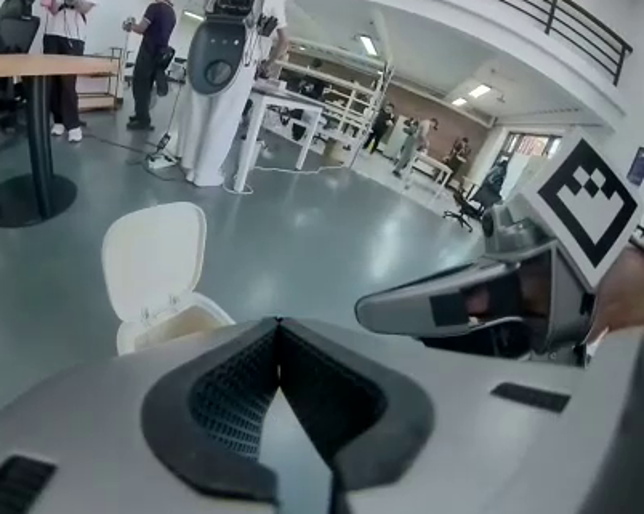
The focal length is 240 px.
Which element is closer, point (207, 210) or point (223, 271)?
point (223, 271)

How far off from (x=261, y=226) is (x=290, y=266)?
26.6cm

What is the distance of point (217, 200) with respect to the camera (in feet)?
3.661

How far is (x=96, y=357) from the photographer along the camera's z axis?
1.419 feet

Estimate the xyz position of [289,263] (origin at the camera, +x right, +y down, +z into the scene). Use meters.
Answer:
(-0.138, 0.029, 1.034)

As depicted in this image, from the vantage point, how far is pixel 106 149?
0.963 meters

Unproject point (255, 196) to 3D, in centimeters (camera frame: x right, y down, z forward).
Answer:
(-37.3, -34.1, 129.9)

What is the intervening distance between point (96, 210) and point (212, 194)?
0.567 metres

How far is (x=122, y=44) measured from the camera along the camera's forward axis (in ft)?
3.533

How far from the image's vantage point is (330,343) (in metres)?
0.093

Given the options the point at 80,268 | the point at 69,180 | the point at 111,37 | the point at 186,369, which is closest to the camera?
the point at 186,369

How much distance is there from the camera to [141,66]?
101.3 centimetres

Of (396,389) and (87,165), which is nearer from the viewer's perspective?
(396,389)

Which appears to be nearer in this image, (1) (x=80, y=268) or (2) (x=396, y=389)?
(2) (x=396, y=389)

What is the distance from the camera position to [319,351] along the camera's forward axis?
3.50 inches

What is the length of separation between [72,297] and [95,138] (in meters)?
1.221

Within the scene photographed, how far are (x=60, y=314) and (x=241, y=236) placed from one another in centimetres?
72.6

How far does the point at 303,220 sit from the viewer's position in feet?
4.382

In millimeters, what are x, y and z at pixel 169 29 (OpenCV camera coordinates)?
(-977, -1504, 950)

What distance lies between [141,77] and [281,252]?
1566 millimetres

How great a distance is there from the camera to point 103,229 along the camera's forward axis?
2.189 feet

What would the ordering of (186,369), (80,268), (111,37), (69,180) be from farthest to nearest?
(111,37), (69,180), (80,268), (186,369)

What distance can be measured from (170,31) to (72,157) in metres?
1.108
